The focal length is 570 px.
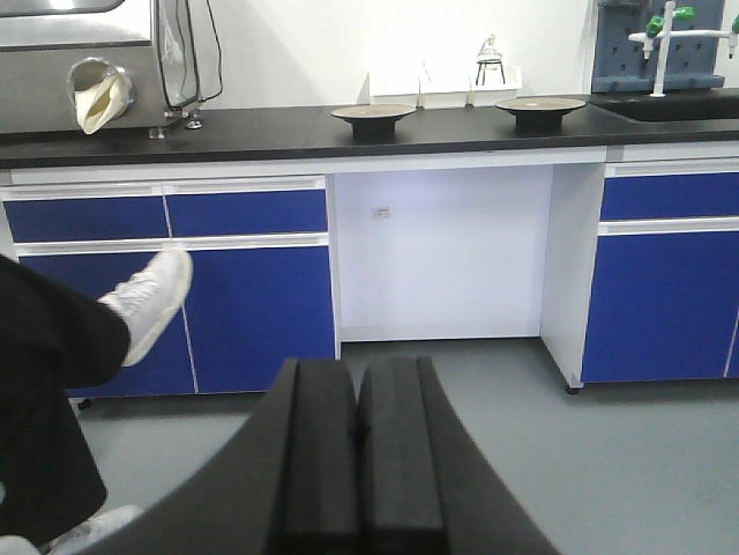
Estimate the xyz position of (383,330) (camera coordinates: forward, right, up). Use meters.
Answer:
(1.917, 0.094, -0.260)

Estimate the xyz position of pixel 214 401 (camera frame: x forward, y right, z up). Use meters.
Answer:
(1.679, -0.414, -0.437)

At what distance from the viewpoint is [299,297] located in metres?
1.488

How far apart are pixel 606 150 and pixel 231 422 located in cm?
118.9

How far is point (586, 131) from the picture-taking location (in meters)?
1.353

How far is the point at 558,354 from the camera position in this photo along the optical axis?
173.5 centimetres

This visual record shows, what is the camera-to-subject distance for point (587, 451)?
143.4cm

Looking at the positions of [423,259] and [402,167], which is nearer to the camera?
[402,167]

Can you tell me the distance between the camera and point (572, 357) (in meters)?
1.623

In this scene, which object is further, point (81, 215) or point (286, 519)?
point (81, 215)

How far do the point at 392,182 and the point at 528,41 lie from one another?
70.8cm

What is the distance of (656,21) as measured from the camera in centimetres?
158.8

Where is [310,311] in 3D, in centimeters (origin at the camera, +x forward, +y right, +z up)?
(150.3, -12.1, -15.5)

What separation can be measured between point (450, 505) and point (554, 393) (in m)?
1.723

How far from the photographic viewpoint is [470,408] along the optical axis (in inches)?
63.26

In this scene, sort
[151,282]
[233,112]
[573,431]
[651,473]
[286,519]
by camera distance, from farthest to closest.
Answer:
1. [233,112]
2. [573,431]
3. [651,473]
4. [151,282]
5. [286,519]

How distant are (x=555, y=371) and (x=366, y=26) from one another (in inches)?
50.00

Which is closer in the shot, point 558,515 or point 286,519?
point 286,519

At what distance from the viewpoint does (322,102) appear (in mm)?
2012

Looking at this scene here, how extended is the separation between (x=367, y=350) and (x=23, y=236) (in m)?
1.048

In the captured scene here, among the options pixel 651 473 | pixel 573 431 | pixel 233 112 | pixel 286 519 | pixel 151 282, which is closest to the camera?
pixel 286 519

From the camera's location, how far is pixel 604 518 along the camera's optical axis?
124.0cm

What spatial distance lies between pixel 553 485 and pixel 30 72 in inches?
62.97
